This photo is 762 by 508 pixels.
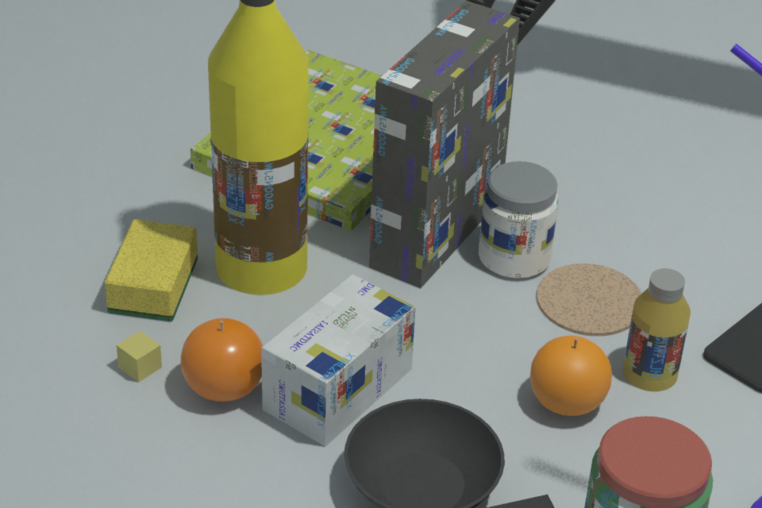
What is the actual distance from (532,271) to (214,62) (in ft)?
1.227

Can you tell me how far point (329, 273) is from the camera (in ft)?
5.153

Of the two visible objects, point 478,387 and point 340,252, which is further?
point 340,252

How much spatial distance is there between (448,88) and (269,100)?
161 mm

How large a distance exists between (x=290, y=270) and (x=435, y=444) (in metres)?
0.248

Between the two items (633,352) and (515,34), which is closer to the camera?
(633,352)

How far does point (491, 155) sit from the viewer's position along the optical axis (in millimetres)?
1598

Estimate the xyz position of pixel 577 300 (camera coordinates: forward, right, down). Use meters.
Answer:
(1.546, 0.186, 0.044)

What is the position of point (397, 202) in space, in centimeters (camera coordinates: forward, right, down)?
(151.0, 1.5, -4.8)

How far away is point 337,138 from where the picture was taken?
1700 millimetres

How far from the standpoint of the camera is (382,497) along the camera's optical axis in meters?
1.342

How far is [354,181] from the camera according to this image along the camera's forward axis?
1643mm

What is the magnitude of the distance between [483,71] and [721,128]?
0.396m

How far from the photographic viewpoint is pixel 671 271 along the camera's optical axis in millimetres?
1416

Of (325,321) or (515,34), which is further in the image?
(515,34)

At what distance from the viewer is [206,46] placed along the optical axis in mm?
1878

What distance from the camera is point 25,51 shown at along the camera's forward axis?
1857mm
